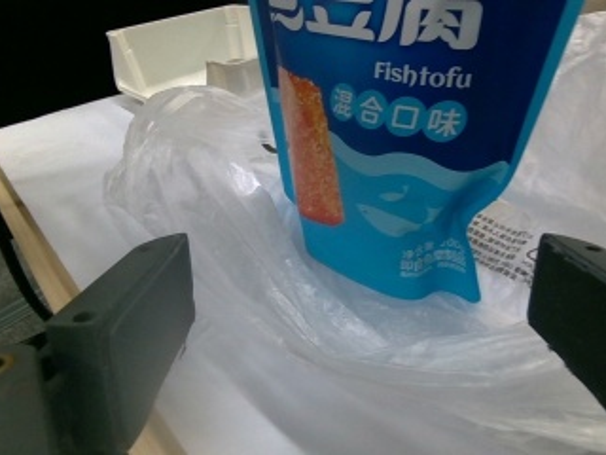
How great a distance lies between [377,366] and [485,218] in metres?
0.12

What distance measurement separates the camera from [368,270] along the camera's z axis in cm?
21.3

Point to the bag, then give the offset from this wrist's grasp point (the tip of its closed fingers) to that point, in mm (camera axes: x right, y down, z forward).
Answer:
(320, 313), offset (-5, 38, 100)

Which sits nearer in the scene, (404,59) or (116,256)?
(404,59)

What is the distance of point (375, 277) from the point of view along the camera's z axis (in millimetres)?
212

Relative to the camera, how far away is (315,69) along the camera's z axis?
0.562 feet

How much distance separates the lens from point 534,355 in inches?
6.77

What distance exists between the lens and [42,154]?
0.43 metres

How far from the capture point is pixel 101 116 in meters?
0.50

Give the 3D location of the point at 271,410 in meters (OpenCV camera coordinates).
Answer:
(-0.013, 0.077, 0.174)

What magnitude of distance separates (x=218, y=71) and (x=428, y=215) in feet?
0.80

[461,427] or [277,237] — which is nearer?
[461,427]

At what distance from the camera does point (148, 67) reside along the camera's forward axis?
55.6cm

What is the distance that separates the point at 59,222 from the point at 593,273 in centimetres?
34.4

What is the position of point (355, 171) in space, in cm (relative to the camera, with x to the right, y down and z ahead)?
(2.3, -2.5, 18.2)

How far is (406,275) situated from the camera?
0.659 ft

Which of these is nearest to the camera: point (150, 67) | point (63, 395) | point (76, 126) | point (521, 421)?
point (63, 395)

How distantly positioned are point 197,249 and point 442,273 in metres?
0.15
